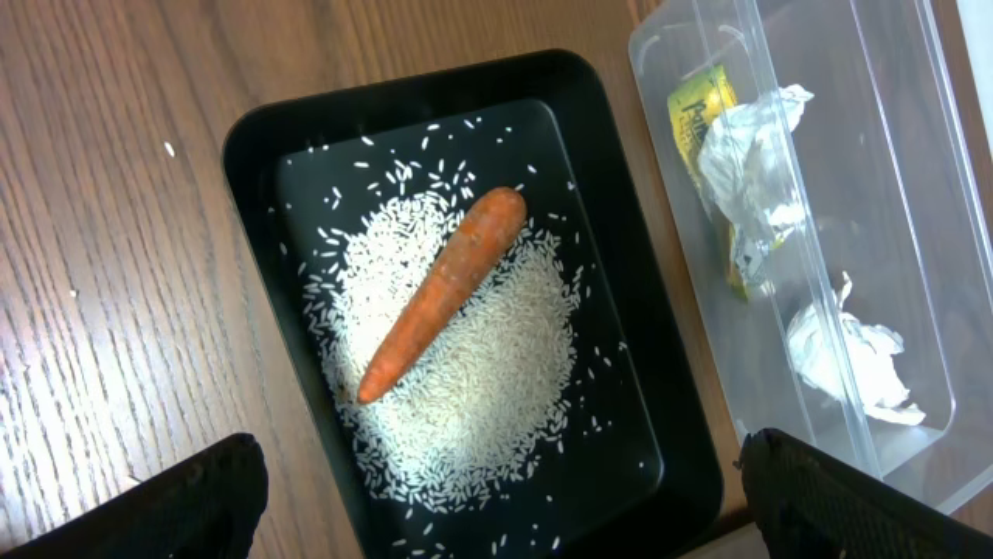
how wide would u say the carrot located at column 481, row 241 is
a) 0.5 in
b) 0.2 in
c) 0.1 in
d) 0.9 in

d) 0.9 in

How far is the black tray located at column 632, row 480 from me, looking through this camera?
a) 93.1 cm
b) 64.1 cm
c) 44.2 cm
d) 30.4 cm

d) 30.4 cm

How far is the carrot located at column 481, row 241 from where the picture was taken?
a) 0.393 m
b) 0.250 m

b) 0.250 m

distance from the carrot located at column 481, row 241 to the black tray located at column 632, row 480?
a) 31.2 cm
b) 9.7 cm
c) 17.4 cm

c) 17.4 cm

